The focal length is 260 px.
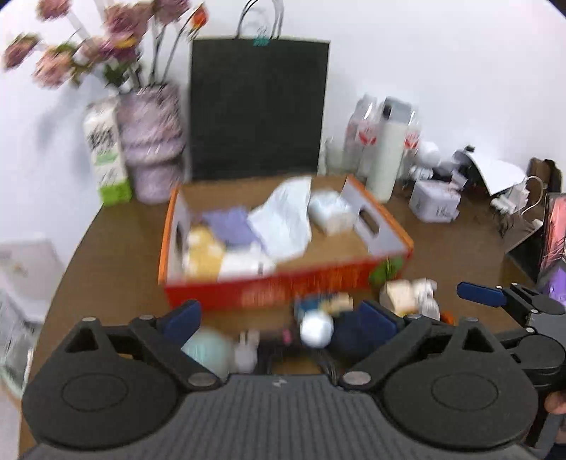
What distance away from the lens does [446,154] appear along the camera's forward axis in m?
0.673

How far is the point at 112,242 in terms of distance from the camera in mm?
407

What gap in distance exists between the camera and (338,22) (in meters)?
0.427

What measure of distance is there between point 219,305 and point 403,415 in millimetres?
287

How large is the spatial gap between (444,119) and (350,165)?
1.203 feet

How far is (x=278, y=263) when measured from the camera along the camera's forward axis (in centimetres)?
39.4

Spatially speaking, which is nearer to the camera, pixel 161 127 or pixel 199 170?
pixel 161 127

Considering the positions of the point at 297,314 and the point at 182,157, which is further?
the point at 182,157

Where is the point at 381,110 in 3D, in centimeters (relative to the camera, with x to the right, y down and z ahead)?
(20.1, -25.5, 46.2)

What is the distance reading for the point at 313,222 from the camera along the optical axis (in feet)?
1.557

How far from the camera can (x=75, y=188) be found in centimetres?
55.5

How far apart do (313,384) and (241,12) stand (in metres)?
0.600

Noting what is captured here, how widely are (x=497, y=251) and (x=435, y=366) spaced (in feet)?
1.973

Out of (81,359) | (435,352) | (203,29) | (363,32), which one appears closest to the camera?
(81,359)

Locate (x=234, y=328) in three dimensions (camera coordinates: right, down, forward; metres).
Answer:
(-0.057, 0.110, 0.303)

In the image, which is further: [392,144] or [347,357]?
[392,144]

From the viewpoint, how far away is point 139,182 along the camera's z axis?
48.9cm

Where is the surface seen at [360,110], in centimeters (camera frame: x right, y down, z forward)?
(18.7, -29.9, 55.9)

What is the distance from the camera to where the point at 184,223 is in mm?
416

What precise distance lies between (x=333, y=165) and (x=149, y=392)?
553mm

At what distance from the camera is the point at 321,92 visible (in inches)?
16.93

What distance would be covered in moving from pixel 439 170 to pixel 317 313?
0.640 metres

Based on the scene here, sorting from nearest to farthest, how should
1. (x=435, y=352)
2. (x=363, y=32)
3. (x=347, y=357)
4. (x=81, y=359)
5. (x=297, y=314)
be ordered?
(x=81, y=359) < (x=435, y=352) < (x=347, y=357) < (x=297, y=314) < (x=363, y=32)
